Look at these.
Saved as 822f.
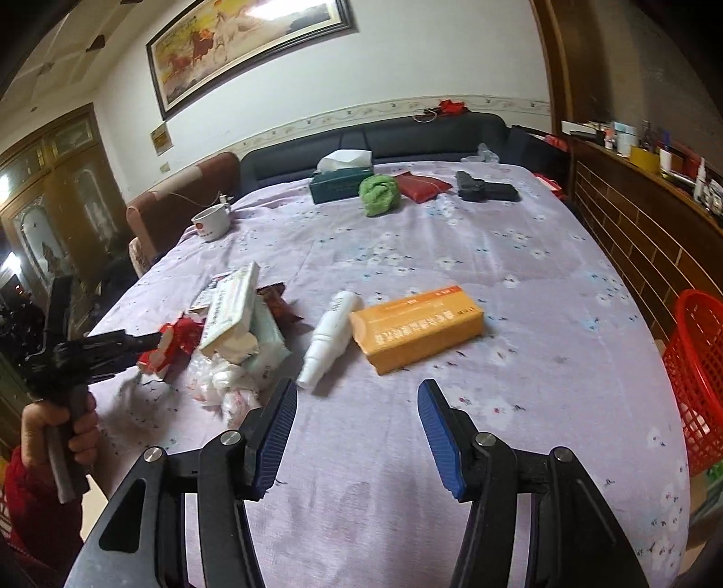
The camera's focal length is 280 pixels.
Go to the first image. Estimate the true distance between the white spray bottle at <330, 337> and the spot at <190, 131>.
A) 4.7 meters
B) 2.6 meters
B) 2.6 meters
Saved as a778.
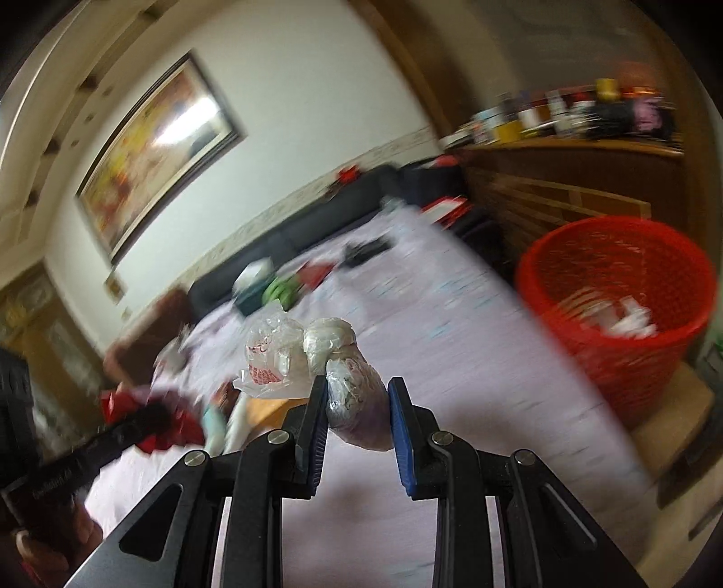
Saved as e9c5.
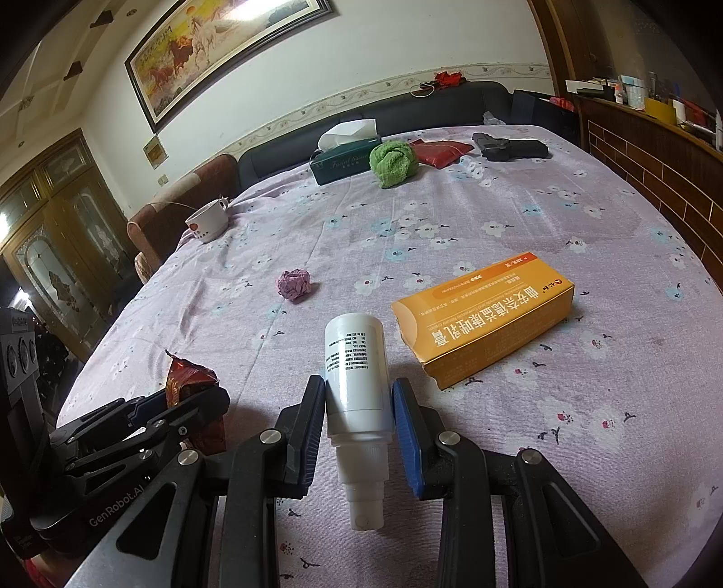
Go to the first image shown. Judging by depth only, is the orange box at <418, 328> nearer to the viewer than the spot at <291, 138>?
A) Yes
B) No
A) Yes
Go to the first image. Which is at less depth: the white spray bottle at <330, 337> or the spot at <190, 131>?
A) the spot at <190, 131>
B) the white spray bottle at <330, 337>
B) the white spray bottle at <330, 337>
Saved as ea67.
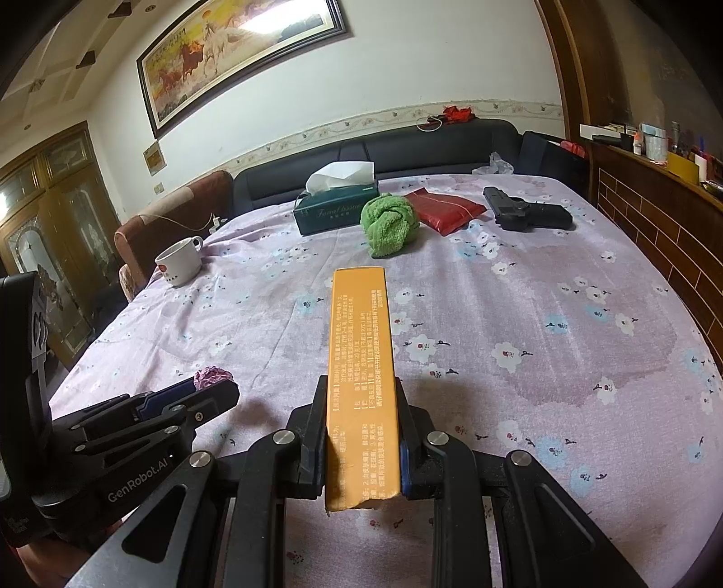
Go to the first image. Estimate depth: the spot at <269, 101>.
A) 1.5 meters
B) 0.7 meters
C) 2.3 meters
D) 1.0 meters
A) 1.5 meters
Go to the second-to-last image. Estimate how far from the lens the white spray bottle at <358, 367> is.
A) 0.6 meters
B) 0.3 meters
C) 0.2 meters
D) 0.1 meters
D) 0.1 meters
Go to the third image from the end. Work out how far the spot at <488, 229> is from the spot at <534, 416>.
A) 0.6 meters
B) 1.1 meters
B) 1.1 meters
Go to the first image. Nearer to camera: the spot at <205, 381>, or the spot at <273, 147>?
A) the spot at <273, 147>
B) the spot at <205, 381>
B) the spot at <205, 381>
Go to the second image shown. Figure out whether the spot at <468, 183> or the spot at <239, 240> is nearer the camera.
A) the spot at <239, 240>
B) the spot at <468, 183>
B) the spot at <468, 183>
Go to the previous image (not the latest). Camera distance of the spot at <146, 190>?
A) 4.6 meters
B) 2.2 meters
B) 2.2 meters
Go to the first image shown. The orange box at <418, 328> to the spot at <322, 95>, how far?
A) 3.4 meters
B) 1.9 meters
B) 1.9 meters
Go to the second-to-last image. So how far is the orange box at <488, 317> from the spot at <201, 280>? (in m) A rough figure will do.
0.3 meters
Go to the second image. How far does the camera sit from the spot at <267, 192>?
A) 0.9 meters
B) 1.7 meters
B) 1.7 meters
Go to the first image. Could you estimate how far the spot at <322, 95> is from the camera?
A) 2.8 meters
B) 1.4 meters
B) 1.4 meters
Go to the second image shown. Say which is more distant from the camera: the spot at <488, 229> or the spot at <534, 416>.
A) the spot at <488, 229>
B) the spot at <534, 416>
A) the spot at <488, 229>
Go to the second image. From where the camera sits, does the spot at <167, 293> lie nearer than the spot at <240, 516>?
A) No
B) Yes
A) No
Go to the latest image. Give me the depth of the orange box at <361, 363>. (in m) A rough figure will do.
0.1 meters
